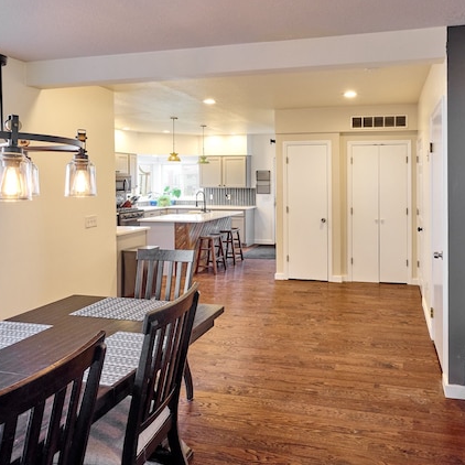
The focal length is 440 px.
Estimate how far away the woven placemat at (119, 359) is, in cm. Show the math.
Edges: (119, 331), (112, 385)
Physical size ~ 22.2 cm
Size in pixels = sqrt((119 - 112)**2 + (385 - 331)**2) = 54 px
Distance = focal length * physical size / size in pixels = 440 * 22.2 / 54 = 180.9 cm
